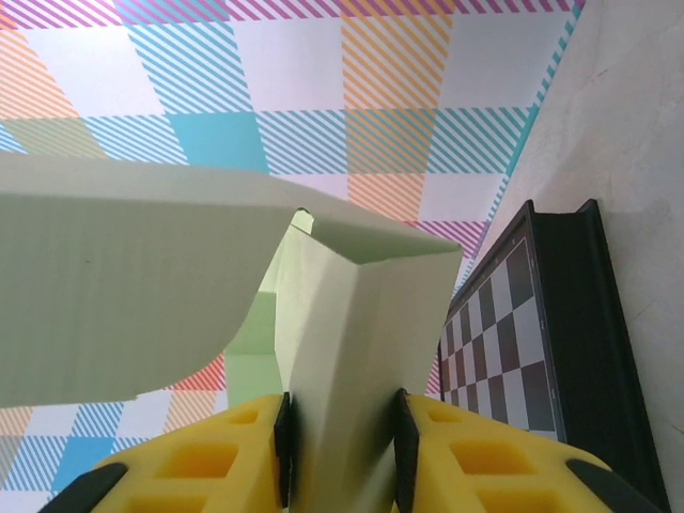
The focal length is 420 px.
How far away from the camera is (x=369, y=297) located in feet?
0.231

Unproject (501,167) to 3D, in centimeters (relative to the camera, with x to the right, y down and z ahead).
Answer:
(17.8, -9.8, 45.2)

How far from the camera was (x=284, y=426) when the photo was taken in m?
0.080

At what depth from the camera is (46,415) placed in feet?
2.549

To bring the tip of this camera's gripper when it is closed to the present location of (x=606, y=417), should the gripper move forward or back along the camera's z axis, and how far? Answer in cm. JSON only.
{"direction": "forward", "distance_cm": 12.9}

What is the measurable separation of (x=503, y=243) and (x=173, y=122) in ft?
1.090

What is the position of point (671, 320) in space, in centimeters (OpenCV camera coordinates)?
(16.2, 3.0, 20.1)

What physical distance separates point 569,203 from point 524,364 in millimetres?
120

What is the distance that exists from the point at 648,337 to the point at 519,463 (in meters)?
0.205

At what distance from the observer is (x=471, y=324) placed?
1.339 feet

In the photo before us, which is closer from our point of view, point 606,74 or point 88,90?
point 606,74

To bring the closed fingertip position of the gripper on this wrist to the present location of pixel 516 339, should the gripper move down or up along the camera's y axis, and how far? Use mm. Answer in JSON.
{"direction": "down", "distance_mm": 22}

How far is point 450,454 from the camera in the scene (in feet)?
0.212

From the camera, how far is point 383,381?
81 millimetres

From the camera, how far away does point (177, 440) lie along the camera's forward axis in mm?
69

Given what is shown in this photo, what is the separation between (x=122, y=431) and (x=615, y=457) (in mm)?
795

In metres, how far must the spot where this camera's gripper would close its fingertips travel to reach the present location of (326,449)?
0.018

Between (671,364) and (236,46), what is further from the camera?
(236,46)

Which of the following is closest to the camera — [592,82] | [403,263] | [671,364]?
[403,263]

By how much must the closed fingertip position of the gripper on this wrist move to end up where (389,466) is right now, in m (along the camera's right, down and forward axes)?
(0.010, 0.011, 0.000)

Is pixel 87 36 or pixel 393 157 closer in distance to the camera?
pixel 87 36

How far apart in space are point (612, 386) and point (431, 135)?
0.917 feet

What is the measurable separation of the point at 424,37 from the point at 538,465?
0.348 m

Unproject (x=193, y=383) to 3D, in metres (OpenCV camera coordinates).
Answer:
(-0.274, 0.240, 0.802)

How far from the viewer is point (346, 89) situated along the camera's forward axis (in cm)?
38.0

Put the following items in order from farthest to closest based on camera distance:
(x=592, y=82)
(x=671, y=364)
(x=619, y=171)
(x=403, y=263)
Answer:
(x=592, y=82) > (x=619, y=171) > (x=671, y=364) > (x=403, y=263)

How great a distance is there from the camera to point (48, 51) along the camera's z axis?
0.361 m
